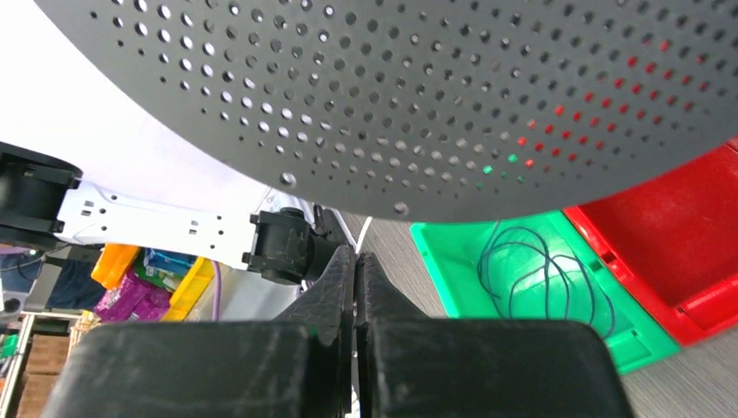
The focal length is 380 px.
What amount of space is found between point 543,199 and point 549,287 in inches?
11.16

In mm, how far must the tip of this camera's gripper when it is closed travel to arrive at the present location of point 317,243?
363

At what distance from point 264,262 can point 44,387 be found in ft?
12.213

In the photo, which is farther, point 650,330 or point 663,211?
point 663,211

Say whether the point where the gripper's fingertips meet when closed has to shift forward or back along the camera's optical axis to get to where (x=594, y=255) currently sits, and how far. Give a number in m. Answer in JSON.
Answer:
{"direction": "forward", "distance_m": 0.099}

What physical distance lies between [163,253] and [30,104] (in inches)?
13.60

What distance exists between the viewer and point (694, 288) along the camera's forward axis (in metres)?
0.263

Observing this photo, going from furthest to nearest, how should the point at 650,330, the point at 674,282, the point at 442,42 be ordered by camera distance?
1. the point at 674,282
2. the point at 650,330
3. the point at 442,42

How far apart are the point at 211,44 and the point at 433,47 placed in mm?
43

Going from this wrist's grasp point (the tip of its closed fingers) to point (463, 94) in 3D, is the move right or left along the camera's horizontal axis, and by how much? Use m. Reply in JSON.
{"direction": "right", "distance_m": 0.023}

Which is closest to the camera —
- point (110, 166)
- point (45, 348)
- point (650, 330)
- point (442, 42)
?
point (442, 42)

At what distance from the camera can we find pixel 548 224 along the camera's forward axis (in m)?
0.346

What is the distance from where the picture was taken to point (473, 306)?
13.08 inches

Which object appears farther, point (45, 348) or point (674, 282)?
point (45, 348)

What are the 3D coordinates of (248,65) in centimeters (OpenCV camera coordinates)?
(-2.3, -2.9, 7.5)

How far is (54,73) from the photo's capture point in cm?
54.2

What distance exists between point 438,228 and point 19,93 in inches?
24.80

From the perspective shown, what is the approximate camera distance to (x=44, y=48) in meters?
0.520

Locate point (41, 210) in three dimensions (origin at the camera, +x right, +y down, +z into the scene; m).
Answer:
(-0.327, -0.003, 0.377)

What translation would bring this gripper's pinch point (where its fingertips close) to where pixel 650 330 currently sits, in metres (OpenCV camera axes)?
(0.187, 0.057, 0.090)

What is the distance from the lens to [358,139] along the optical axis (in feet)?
0.268

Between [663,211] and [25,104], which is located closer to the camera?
[663,211]

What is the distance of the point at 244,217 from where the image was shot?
447 mm

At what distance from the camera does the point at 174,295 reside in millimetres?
846

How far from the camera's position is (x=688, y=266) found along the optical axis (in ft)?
0.883

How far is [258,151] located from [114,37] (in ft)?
0.111

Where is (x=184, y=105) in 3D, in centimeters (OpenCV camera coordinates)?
(-3.8, -2.3, 7.8)
